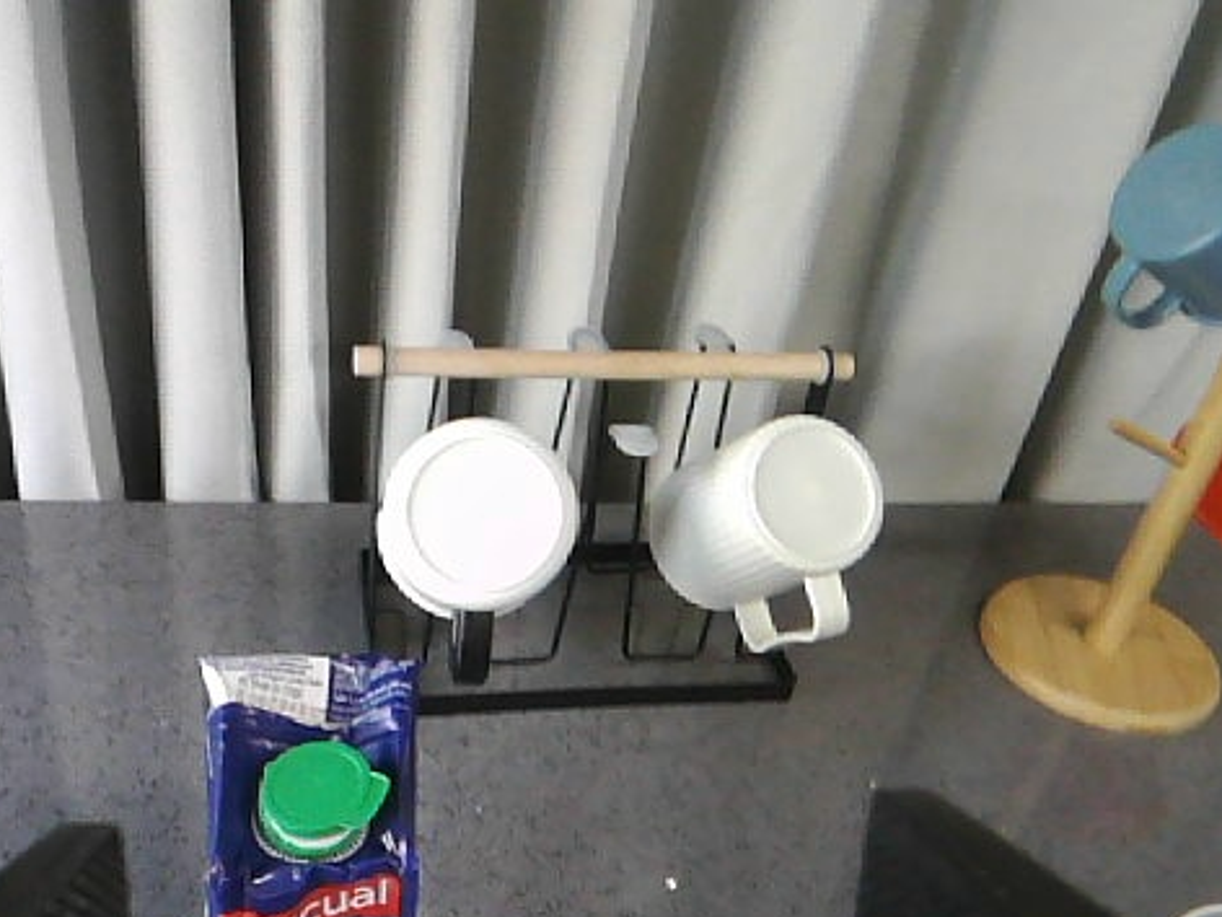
> If this photo were rotated a quarter turn clockwise, would the cup end up below or above the wooden mug tree? Answer in JSON.
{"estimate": "above"}
> Which way should the gripper drift, left or right, to steer clear of the wooden mug tree? Answer in JSON.
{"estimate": "left"}
